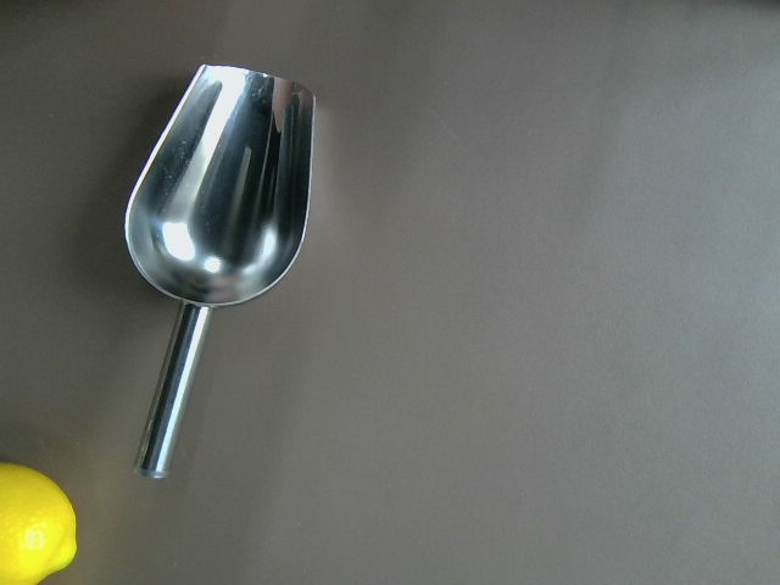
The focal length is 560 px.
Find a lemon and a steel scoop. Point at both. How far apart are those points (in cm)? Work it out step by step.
Lemon: at (29, 536), depth ~ 30.6 cm
Steel scoop: at (219, 207), depth ~ 32.6 cm
Gap across the image ~ 20.8 cm
Depth gap = 32.6 - 30.6 = 2.0 cm
Distance = sqrt(gap across the image**2 + depth gap**2) = sqrt(20.8**2 + 2.0**2) = 20.9 cm
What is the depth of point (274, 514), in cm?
35.2
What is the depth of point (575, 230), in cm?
34.8
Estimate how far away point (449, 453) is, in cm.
35.1
